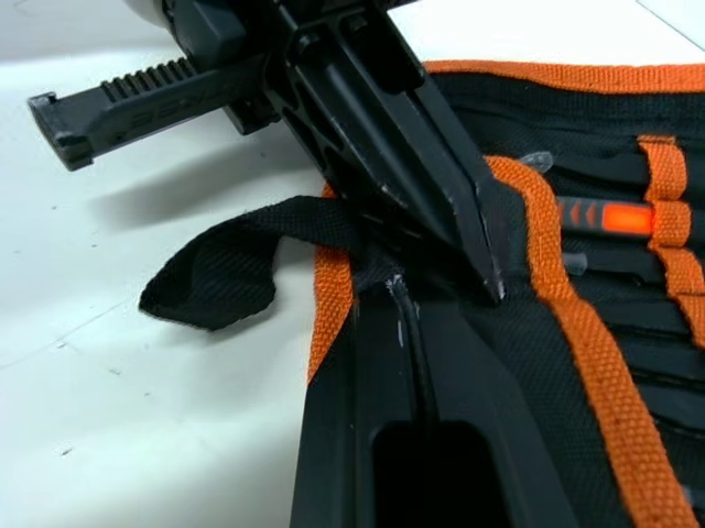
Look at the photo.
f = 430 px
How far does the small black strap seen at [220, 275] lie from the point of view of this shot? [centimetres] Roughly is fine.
10 centimetres.
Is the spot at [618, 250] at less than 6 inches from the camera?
Yes.
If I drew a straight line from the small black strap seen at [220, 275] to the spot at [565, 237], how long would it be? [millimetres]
90 millimetres.
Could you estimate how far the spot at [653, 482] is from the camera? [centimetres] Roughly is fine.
7 centimetres.
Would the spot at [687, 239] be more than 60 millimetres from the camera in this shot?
Yes.
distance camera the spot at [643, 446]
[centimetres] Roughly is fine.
8 centimetres.
